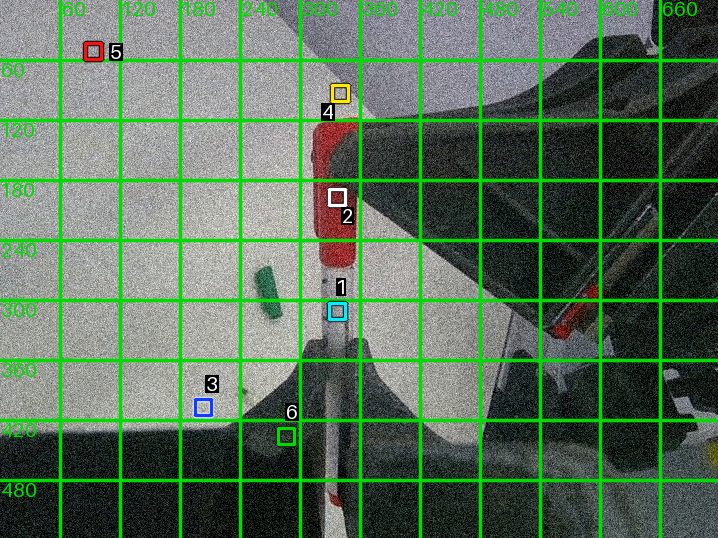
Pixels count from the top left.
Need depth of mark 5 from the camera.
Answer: 35.9 cm
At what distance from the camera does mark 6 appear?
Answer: 7.5 cm
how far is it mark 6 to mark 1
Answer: 6.1 cm
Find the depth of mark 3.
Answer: 28.1 cm
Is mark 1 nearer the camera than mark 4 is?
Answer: yes
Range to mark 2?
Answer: 12.1 cm
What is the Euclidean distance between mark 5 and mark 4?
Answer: 27.8 cm
